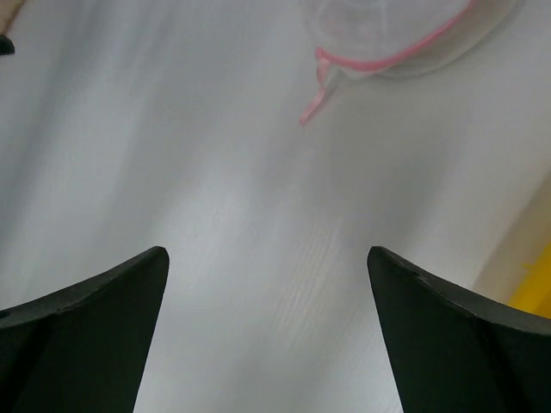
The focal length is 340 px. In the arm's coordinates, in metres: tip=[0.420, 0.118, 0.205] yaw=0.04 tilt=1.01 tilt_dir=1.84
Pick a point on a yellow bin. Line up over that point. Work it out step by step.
Yellow bin: at (535, 293)
Going straight down, the gripper lands at: (334, 247)
Gap right in the image ≈ 0.143 m
Gap up in the image ≈ -0.028 m
Image right, in the arm's axes = (cos(yaw), sin(yaw)) = (cos(0.04), sin(0.04)) = (0.999, 0.040)
Image up, in the arm's axes = (-sin(yaw), cos(yaw)) = (-0.040, 0.999)
Move = gap right × image right + gap up × image up = 0.143 × (0.999, 0.040) + (-0.028) × (-0.040, 0.999) = (0.144, -0.022) m
Target = tip + move = (0.420, 0.118) + (0.144, -0.022) = (0.564, 0.096) m
Length of the move = √(0.144² + (-0.022)²) = 0.146 m
Already lined up (within 0.02 m)? 0.146 ≥ 0.02, so no
